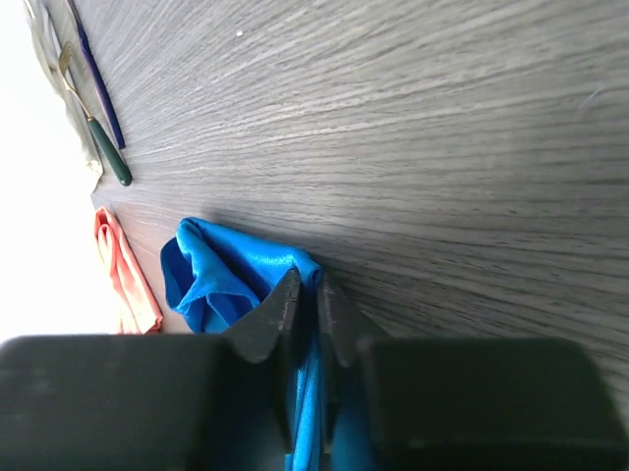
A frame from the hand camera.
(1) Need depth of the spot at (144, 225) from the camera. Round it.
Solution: Roughly 40 cm from the viewpoint.
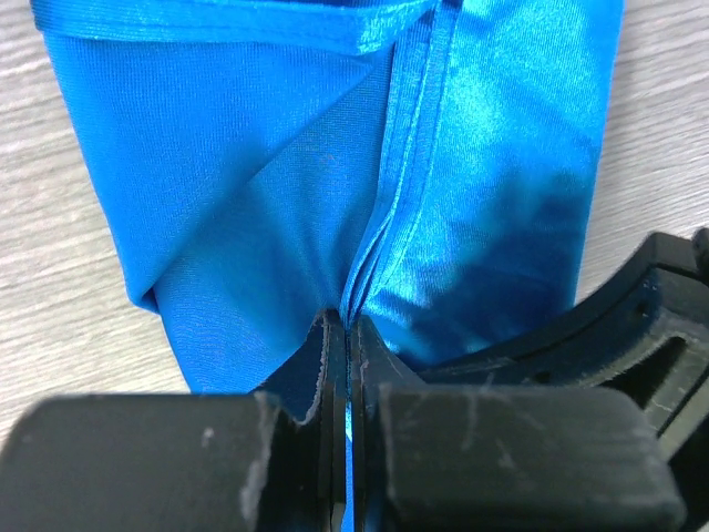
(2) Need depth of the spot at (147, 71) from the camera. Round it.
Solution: Roughly 12 cm from the viewpoint.
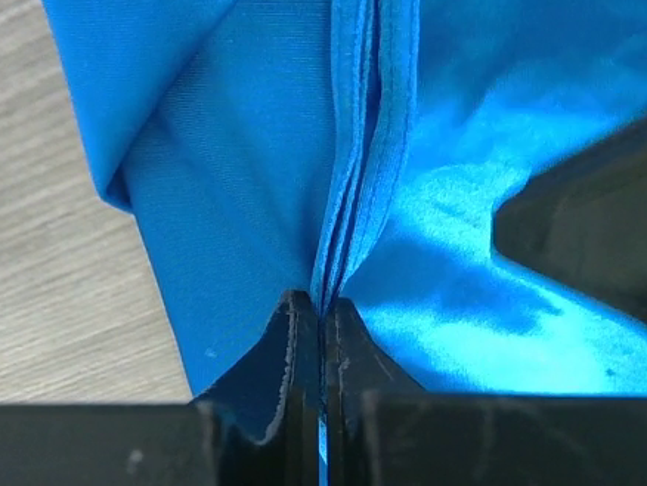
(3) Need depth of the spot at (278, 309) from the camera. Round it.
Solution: Roughly 13 cm from the viewpoint.
